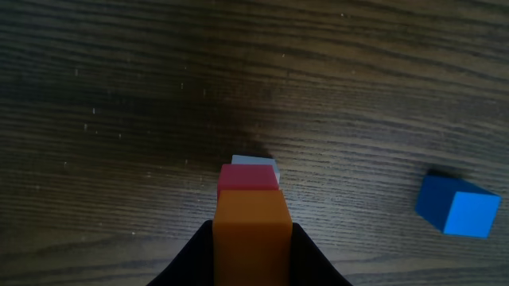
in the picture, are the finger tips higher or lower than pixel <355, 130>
Lower.
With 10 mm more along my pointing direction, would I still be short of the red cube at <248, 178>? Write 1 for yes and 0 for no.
1
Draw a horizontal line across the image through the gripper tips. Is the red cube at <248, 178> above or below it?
Above.
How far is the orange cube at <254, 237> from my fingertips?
~1.7 cm.
